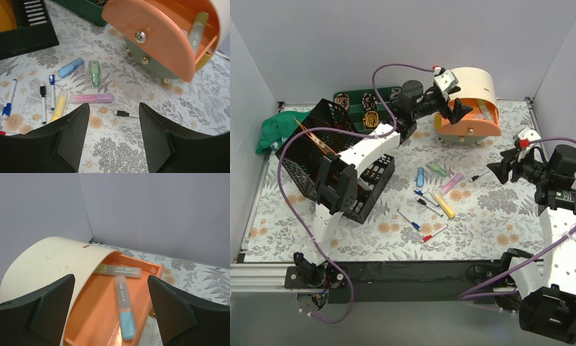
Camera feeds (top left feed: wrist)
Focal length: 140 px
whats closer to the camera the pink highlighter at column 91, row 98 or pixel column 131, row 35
Pixel column 131, row 35.

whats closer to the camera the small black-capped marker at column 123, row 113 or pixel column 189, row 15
Pixel column 189, row 15.

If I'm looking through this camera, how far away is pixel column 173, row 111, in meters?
0.402 m.

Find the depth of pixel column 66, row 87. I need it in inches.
The depth is 15.9 in.

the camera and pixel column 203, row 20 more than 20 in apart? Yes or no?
No

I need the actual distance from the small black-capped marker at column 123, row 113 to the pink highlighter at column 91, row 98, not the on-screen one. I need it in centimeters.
I'd say 9.5 cm.

